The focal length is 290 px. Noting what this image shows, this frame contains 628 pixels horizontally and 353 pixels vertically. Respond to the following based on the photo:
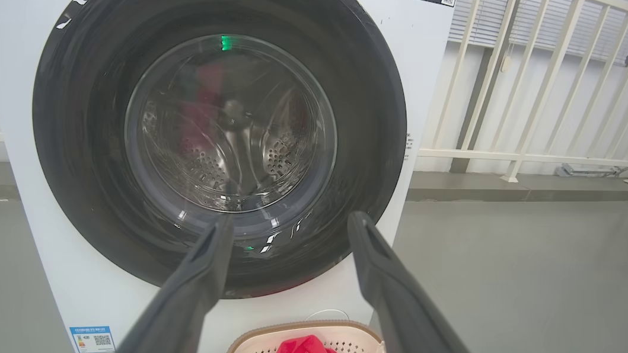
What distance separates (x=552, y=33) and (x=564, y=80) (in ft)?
0.823

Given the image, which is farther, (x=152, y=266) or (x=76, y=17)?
(x=152, y=266)

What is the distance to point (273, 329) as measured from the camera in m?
0.507

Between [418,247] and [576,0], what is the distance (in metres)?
1.246

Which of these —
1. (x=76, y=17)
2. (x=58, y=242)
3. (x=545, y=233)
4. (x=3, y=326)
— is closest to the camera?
(x=76, y=17)

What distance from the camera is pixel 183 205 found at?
1.485 ft

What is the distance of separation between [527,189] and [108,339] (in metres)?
1.735

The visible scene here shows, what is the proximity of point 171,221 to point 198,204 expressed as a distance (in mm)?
53

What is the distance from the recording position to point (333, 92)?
0.388m

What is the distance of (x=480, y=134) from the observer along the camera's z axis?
1496 mm

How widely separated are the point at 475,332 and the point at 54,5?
1010mm

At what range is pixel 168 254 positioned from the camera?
0.411 m

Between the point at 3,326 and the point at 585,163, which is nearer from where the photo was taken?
the point at 3,326

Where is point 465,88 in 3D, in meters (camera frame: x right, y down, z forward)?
(0.730, -0.427, 1.444)

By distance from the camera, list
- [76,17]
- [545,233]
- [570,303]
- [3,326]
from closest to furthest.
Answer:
[76,17], [3,326], [570,303], [545,233]

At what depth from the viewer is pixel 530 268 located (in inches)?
40.44

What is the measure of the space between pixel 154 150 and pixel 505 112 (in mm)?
1540

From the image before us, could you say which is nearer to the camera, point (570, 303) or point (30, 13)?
point (30, 13)

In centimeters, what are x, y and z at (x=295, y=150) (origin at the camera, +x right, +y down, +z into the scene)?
(-3.0, -4.1, 45.8)

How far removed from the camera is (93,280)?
431mm

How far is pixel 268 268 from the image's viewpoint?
0.453m

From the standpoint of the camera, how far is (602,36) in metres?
1.348

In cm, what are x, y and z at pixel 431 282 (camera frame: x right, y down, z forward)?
(35.3, 32.3, 90.0)
